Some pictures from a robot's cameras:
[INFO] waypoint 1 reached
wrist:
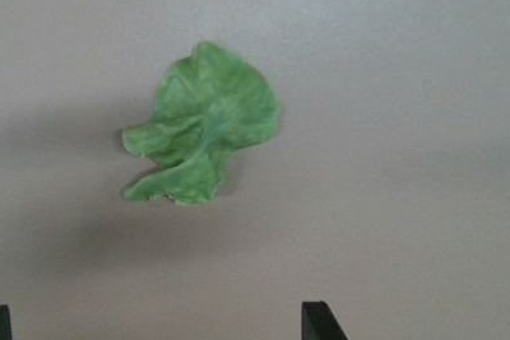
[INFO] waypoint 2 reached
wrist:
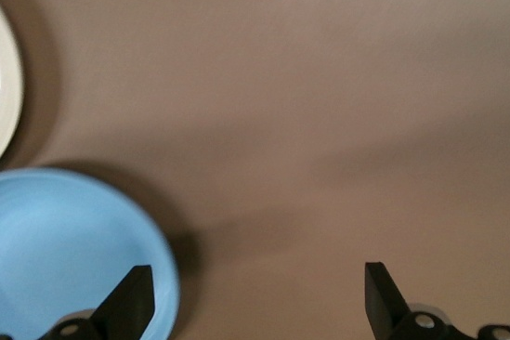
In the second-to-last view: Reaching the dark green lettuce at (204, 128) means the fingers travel 23 millimetres to the right, 39 millimetres up and 198 millimetres forward.
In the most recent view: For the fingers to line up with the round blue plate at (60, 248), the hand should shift 168 millimetres to the left.
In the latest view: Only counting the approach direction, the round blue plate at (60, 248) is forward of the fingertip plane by 120 millimetres.
